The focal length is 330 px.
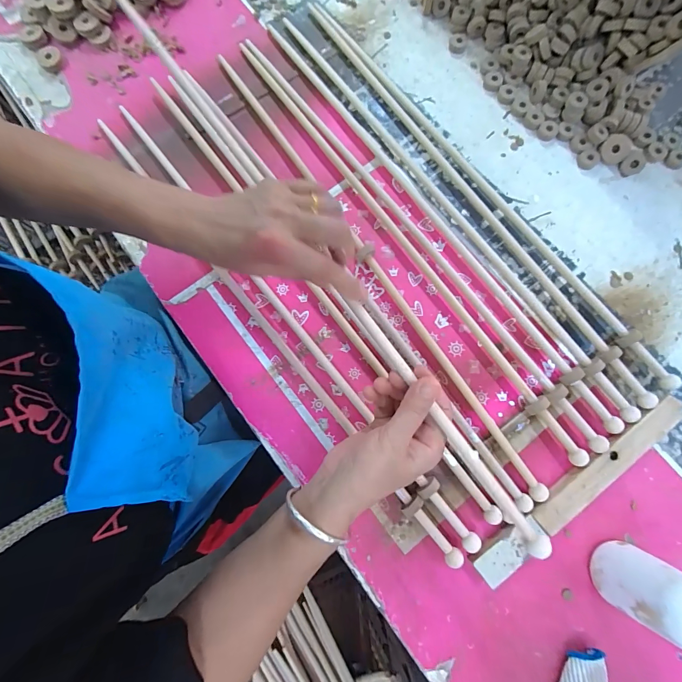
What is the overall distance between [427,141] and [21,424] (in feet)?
1.698

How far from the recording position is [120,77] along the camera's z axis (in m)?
0.486

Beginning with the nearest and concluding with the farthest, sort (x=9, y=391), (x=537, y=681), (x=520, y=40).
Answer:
1. (x=9, y=391)
2. (x=537, y=681)
3. (x=520, y=40)

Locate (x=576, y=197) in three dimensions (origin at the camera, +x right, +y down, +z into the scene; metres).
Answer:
(0.313, -0.190, 0.444)

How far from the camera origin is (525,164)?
453mm

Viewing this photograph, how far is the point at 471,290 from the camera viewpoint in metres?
0.422

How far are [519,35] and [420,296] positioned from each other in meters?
0.391

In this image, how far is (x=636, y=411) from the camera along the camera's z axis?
0.369 meters

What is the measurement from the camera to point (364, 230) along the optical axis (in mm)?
440

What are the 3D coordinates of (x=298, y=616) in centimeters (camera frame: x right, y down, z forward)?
(-6.9, 44.8, 54.5)

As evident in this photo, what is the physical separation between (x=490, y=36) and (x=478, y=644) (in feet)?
2.486

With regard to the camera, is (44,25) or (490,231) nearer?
(490,231)

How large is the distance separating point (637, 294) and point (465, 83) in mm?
369

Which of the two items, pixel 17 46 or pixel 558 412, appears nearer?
pixel 558 412

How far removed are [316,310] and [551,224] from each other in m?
0.326

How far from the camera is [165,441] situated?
0.777 feet

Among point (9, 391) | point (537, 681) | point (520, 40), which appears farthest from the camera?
point (520, 40)

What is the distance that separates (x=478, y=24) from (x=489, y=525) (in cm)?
65.7

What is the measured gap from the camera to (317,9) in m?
0.507

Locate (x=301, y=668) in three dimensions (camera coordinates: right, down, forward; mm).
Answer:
(-60, 504, 514)

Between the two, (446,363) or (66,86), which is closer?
(446,363)

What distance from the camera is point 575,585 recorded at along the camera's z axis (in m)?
0.356

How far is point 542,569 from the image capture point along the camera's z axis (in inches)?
14.29
